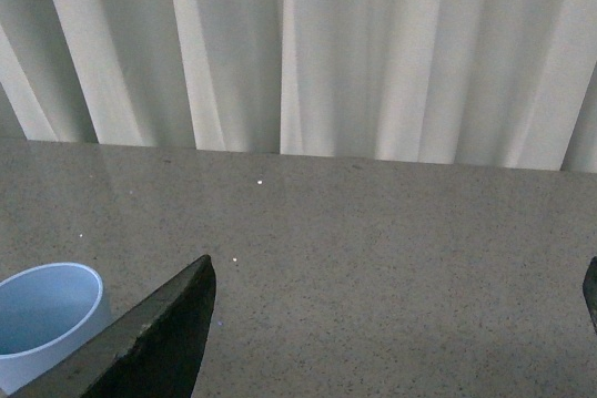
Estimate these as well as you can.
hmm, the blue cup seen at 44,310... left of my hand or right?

left

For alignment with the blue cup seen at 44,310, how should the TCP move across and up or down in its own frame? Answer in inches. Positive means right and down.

(-9.7, 7.3)

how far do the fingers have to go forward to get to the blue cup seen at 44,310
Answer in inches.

6.4

